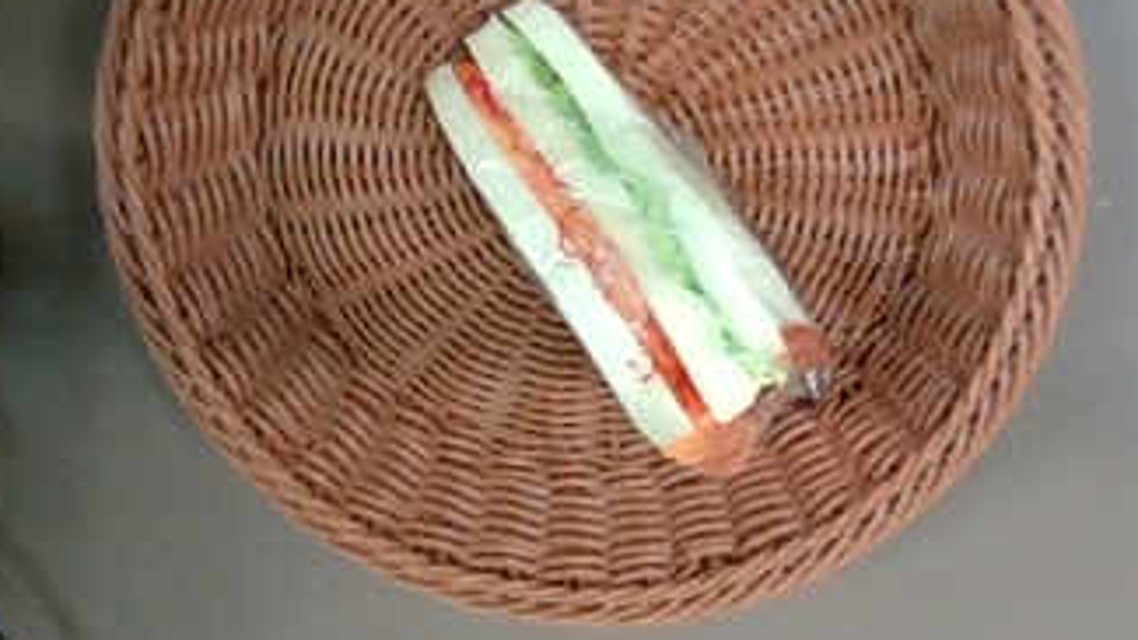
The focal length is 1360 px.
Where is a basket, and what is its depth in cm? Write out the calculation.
Pixel: (243, 89)
Edge pixels: (96, 139), (1087, 139)
Apparent span = 1087 - 96 = 991 px
Real span ~ 29.0 cm
Distance = focal length * real span / apparent span = 1360 * 29.0 / 991 = 39.8 cm
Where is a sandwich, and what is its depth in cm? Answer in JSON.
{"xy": [628, 229], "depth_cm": 36.5}
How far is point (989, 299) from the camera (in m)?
0.408
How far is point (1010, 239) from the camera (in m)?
0.401
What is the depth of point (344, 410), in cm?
46.2
